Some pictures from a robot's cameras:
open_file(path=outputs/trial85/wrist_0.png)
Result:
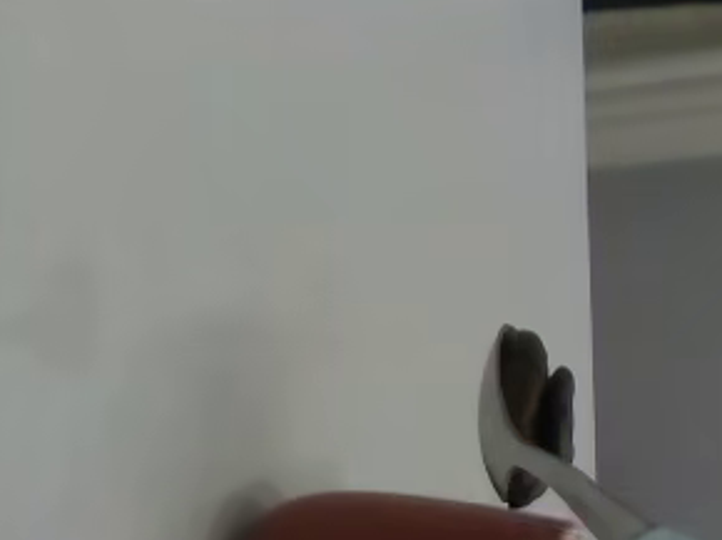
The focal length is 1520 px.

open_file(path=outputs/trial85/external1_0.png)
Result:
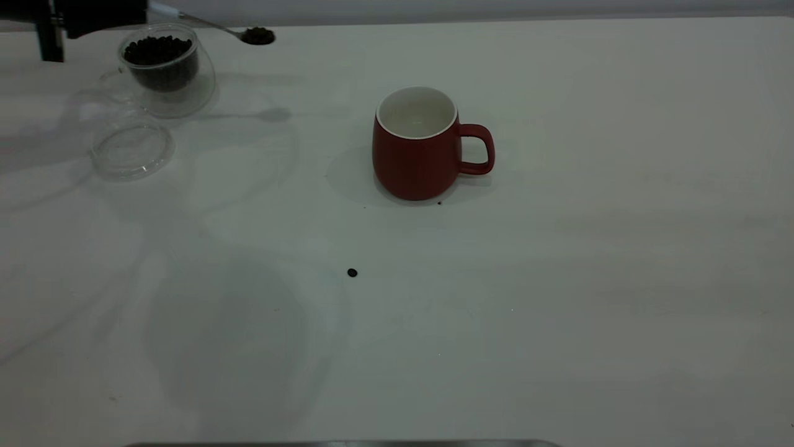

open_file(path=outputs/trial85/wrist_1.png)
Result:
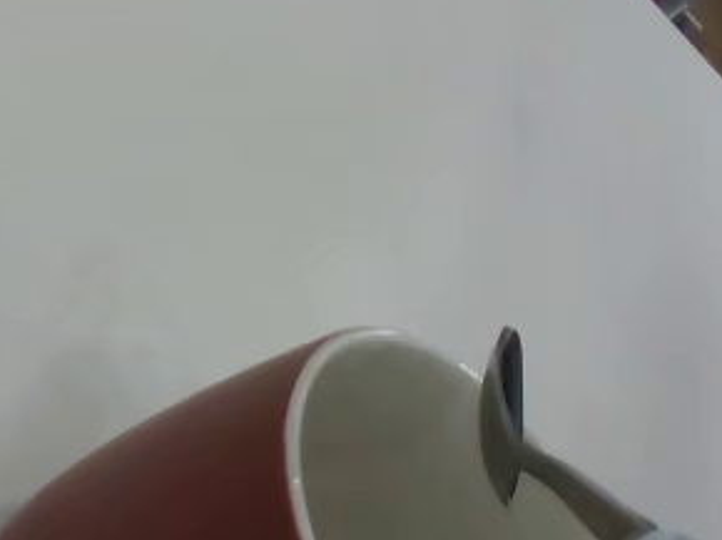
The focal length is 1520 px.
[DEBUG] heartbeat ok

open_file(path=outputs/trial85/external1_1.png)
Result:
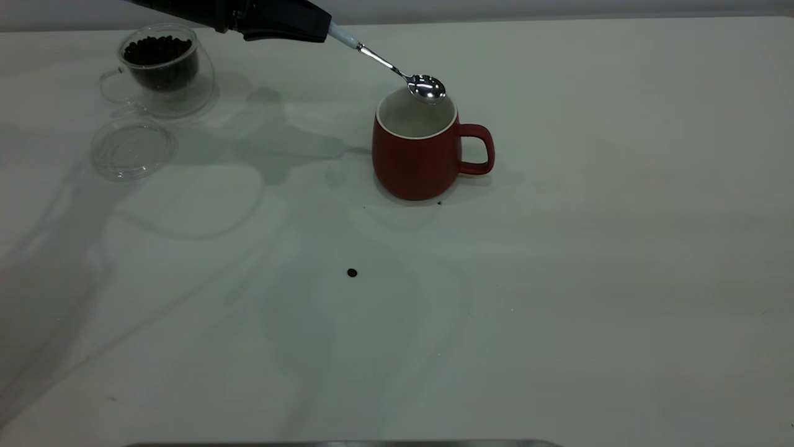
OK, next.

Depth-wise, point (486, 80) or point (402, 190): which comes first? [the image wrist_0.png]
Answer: point (402, 190)
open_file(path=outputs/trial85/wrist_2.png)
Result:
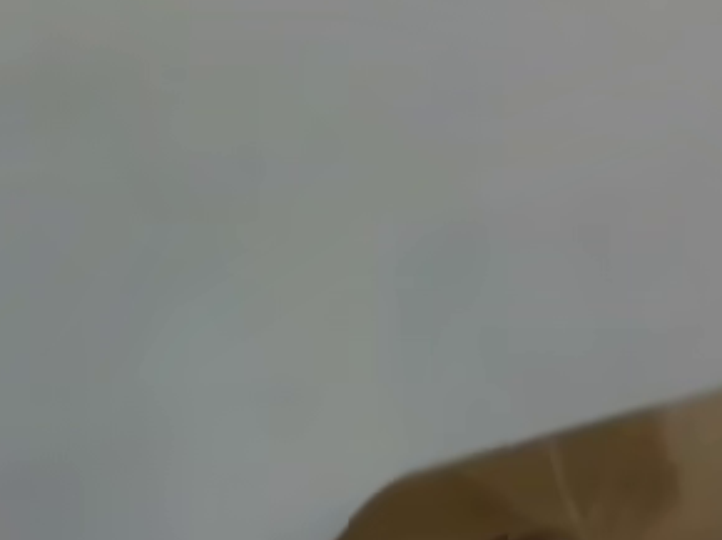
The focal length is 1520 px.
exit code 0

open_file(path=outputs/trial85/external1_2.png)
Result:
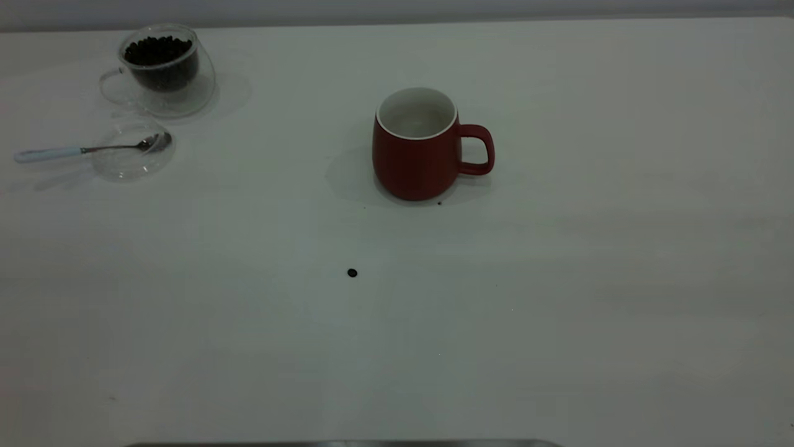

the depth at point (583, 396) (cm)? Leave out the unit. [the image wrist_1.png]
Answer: 47.6
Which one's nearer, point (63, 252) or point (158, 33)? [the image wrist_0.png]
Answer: point (63, 252)
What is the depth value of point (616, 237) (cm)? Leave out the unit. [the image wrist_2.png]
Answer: 50.2
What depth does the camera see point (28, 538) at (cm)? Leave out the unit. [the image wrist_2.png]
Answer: 45.3
